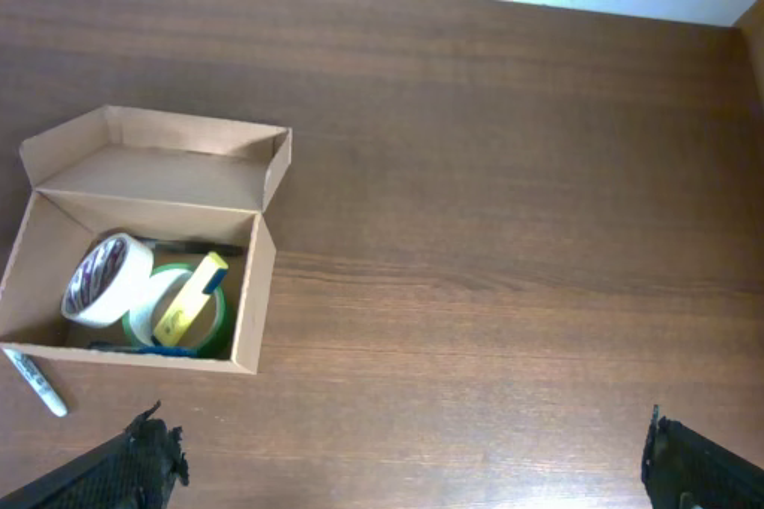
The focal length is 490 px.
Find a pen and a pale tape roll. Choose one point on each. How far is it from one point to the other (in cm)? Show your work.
Pen: at (32, 378), depth: about 44.6 cm
Pale tape roll: at (111, 276), depth: about 43.3 cm
Gap across the image: about 12.6 cm
Depth gap = 44.6 - 43.3 = 1.3 cm
Distance = sqrt(gap across the image^2 + depth gap^2) = sqrt(12.6^2 + 1.3^2) = 12.7 cm
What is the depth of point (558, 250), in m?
0.57
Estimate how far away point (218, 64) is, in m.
0.58
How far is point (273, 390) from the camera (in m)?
0.48
